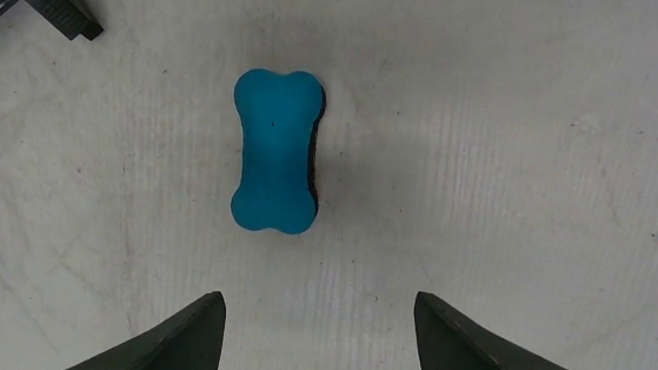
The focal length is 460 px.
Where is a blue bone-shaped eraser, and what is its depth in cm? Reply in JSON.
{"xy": [279, 107], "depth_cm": 20.1}
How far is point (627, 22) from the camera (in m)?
0.200
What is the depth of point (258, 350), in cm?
25.3
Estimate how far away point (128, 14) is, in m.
0.218
